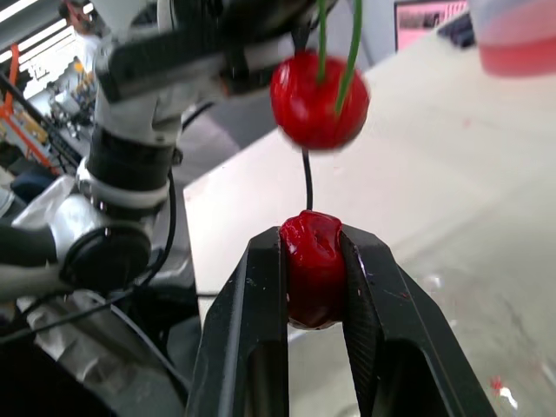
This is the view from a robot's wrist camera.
I need to know which of point column 270, row 234 and point column 144, row 231 is farther from the camera. Reply in plain English.
=> Comparing point column 270, row 234 with point column 144, row 231, the object at greater depth is point column 144, row 231.
how far away is point column 114, row 179 from the camera in this shot
Reply in plain English.
=> In camera coordinates, point column 114, row 179 has a depth of 23.7 cm.
Ranking point column 115, row 347 and point column 211, row 23 by distance from the camera, which comes out farther? Reply in plain English.
=> For point column 115, row 347 versus point column 211, row 23, the deeper object is point column 115, row 347.
